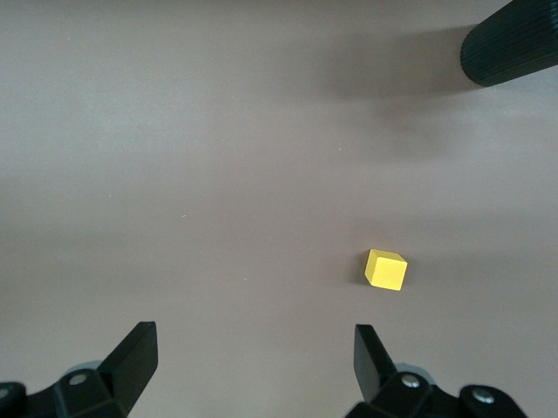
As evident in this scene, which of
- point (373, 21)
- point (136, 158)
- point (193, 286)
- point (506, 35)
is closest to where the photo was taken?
point (506, 35)

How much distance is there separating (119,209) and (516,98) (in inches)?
26.52

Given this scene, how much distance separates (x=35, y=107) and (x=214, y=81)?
301 mm

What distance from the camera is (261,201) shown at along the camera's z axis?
0.566 meters

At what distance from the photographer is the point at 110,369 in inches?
4.47

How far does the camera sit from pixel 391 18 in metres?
0.512

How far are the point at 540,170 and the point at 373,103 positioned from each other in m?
0.295

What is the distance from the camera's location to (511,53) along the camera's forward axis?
412mm

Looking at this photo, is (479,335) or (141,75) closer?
(141,75)

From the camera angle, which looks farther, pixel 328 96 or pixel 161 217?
pixel 161 217

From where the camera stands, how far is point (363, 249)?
575 millimetres

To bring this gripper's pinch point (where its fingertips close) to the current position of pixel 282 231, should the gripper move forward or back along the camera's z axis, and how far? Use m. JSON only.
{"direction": "forward", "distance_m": 0.410}

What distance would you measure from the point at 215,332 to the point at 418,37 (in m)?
0.596

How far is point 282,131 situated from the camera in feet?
1.789

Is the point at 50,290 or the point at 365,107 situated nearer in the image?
the point at 365,107

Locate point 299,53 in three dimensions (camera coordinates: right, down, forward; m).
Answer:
(0.029, -0.245, 0.524)

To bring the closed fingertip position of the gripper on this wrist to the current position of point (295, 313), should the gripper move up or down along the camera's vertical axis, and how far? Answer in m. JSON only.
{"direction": "down", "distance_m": 0.124}

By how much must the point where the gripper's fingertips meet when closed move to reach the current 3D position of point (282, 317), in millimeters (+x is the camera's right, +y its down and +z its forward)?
(12, 131, 436)

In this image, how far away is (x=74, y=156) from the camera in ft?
1.841

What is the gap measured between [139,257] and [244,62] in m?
0.374

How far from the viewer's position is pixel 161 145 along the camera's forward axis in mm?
554

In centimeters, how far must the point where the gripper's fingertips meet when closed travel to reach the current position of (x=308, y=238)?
41.5

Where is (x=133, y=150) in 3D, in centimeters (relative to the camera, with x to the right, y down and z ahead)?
(-24.4, -10.0, 55.7)

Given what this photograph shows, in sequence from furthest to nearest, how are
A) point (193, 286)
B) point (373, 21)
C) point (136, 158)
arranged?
point (193, 286) > point (136, 158) > point (373, 21)

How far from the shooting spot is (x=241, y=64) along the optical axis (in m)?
0.529

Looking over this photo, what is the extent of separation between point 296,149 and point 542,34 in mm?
331

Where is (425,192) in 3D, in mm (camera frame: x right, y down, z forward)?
(239, -29, 556)
